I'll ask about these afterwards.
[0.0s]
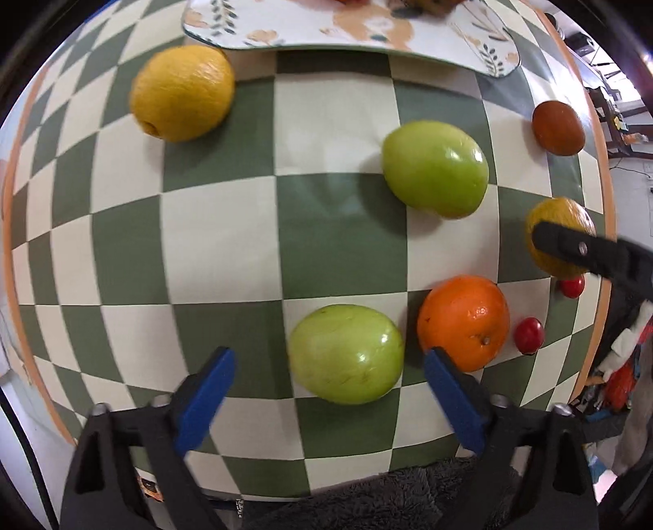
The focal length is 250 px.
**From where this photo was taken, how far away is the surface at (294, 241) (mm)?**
~144 mm

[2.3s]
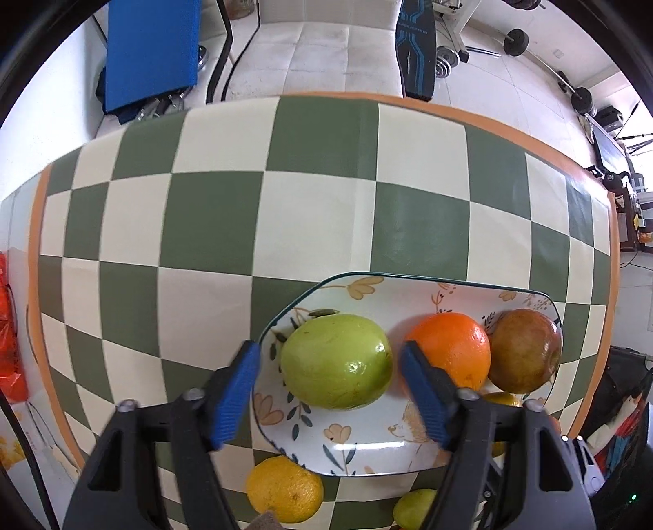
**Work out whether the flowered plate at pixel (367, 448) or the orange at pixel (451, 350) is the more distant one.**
the flowered plate

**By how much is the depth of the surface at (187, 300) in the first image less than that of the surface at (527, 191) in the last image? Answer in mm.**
31 mm

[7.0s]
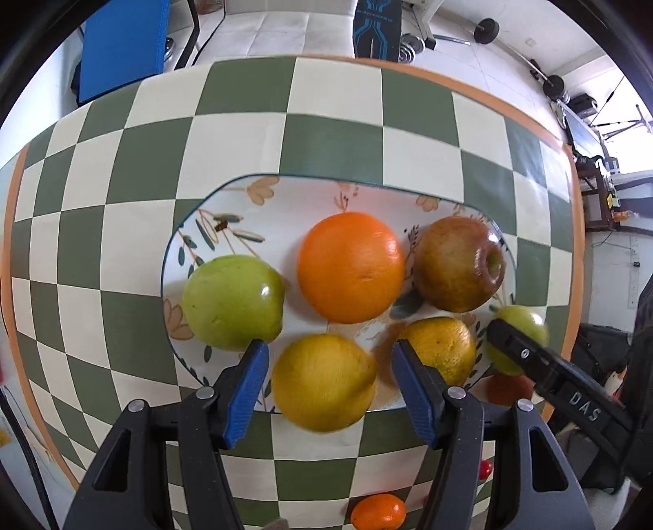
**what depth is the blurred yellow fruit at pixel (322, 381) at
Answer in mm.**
~114 mm

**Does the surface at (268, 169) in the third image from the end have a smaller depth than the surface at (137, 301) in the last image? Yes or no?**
yes

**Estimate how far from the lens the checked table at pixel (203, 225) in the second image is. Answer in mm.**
~164 mm

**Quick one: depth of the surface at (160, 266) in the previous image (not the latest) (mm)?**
~163 mm

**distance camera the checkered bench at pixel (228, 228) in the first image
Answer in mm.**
~140 mm

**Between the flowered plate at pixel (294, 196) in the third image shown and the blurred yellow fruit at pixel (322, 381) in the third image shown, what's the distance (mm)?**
~112 mm

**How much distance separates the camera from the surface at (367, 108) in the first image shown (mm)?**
~132 mm

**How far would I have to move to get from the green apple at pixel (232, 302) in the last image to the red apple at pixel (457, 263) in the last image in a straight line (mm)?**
~123 mm

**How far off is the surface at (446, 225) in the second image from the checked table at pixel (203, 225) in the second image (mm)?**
~181 mm

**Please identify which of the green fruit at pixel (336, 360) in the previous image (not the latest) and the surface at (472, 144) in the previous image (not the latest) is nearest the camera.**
the green fruit at pixel (336, 360) in the previous image (not the latest)

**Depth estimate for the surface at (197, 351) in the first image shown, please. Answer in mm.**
~151 mm

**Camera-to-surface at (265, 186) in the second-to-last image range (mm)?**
~165 mm

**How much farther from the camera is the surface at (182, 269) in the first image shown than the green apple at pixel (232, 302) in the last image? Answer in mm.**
28 mm

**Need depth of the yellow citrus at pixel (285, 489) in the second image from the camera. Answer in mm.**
~128 mm

